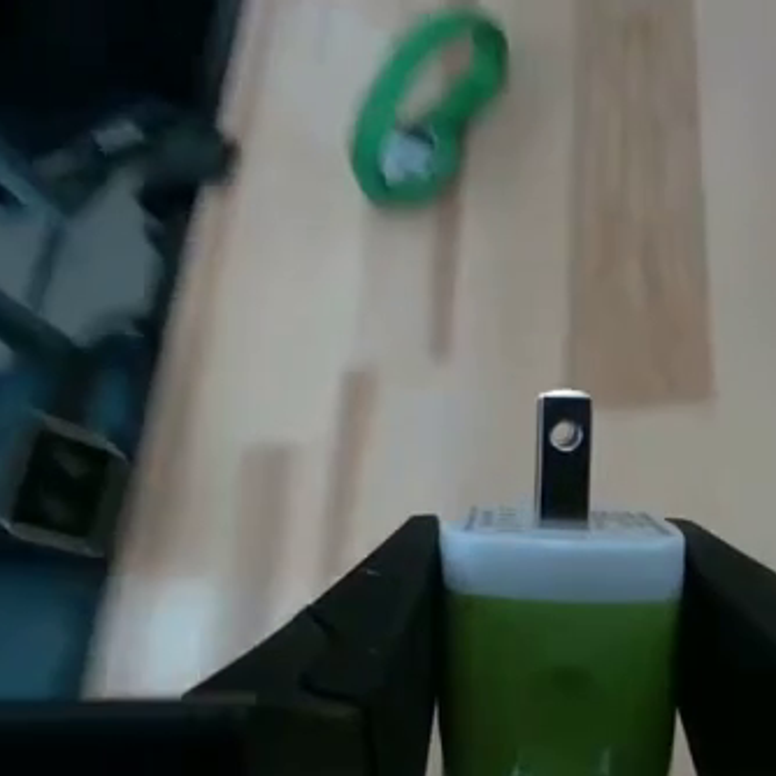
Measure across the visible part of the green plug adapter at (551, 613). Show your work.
Actual span ≈ 2.7 cm
Opposite edges: (444, 613), (679, 613)
Span in the image = 679 − 444 = 235 px
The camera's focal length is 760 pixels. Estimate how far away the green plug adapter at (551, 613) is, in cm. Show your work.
Distance from the camera = focal length × actual span / span in the image = 760 × 2.7 / 235 = 8.7 cm
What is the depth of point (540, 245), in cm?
27.1
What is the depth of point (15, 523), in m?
0.266
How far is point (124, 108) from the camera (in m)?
1.105
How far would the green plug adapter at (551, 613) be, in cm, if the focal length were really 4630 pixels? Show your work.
Distance from the camera = focal length × actual span / span in the image = 4630 × 2.7 / 235 = 53.2 cm
